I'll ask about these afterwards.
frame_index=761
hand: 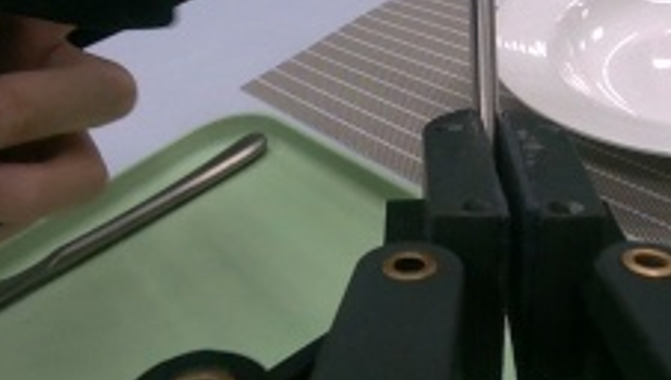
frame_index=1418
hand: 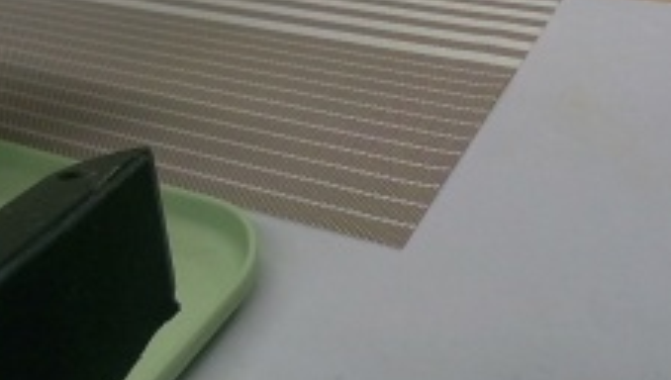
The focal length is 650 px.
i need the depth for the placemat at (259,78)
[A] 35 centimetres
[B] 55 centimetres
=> [A] 35 centimetres
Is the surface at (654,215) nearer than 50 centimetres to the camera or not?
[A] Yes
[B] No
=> [A] Yes
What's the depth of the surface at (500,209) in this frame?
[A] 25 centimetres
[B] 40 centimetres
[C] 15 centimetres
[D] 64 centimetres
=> [A] 25 centimetres
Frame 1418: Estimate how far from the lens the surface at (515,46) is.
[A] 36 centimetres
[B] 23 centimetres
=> [A] 36 centimetres
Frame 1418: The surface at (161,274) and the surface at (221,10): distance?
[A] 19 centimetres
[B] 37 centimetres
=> [B] 37 centimetres
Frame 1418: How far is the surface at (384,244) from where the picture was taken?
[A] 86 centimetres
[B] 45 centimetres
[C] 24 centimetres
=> [C] 24 centimetres
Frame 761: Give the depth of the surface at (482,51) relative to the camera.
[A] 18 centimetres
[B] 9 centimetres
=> [B] 9 centimetres
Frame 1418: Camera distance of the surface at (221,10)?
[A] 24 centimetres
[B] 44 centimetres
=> [B] 44 centimetres
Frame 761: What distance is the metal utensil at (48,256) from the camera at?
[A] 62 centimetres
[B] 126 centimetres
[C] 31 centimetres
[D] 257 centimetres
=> [C] 31 centimetres
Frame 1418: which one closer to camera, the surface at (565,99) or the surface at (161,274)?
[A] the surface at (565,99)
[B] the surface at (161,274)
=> [B] the surface at (161,274)
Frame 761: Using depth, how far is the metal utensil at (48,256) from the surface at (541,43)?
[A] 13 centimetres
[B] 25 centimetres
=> [B] 25 centimetres
